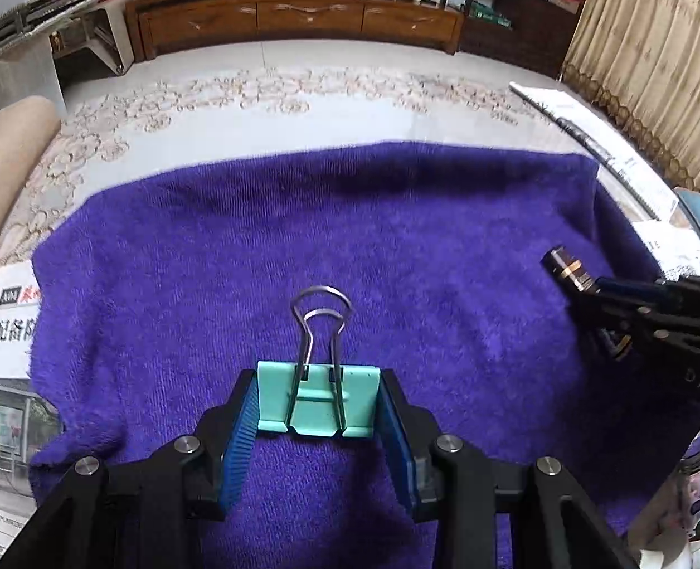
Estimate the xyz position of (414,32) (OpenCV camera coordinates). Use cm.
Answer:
(41.0, -144.1, 155.0)

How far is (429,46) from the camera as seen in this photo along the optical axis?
1.652 meters

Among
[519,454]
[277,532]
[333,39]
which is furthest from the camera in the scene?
[333,39]

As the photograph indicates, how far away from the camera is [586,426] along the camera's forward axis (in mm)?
131

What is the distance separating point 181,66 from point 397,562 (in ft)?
5.906

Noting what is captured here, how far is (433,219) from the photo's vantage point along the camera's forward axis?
18.9cm

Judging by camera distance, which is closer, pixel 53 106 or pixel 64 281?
pixel 64 281

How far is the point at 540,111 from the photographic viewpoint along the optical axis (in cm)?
34.9

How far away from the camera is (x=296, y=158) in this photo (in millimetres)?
157

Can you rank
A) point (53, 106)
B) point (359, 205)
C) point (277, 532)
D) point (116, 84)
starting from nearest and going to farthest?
point (277, 532) < point (359, 205) < point (53, 106) < point (116, 84)

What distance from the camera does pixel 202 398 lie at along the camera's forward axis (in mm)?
118

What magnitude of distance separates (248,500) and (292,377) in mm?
50

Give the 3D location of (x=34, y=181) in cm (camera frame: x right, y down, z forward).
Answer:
(-25.5, -8.8, 18.1)

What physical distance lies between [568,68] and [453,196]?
112.28 inches

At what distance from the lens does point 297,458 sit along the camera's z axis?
4.42 inches

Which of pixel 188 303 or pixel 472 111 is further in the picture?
pixel 472 111

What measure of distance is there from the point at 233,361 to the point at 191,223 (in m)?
0.069

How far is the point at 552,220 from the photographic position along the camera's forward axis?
0.210 metres

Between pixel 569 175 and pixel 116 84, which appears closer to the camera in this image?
pixel 569 175

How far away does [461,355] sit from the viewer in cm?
14.4

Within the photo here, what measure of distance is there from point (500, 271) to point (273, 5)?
1.840m

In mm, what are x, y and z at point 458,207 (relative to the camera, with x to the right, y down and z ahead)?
(66, -46, 197)

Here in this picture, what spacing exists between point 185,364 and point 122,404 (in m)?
0.032
